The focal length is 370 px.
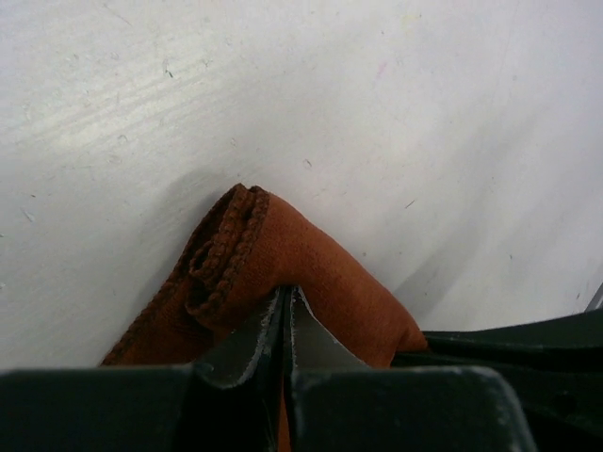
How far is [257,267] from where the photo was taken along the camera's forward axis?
13.3cm

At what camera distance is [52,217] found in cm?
13.0

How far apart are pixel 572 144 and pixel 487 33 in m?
0.17

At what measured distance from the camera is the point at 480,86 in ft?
0.86

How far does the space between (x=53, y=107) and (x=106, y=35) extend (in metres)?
0.03

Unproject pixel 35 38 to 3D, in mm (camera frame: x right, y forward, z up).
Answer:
(-92, 122, 64)

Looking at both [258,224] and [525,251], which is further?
[525,251]

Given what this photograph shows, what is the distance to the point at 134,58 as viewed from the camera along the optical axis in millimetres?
139

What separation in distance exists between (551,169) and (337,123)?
25.7cm

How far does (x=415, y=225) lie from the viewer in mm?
240

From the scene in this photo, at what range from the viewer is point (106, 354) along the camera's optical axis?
145 mm

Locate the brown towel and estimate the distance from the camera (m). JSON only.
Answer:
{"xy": [320, 273], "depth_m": 0.147}

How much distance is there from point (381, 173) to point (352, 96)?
1.87 inches

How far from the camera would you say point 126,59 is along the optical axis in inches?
5.42

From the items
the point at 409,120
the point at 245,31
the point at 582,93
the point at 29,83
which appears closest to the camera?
the point at 29,83

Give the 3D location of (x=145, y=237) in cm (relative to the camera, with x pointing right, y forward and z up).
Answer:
(-6.6, 14.9, -0.4)

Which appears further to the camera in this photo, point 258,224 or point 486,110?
point 486,110

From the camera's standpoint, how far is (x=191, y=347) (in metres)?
0.15
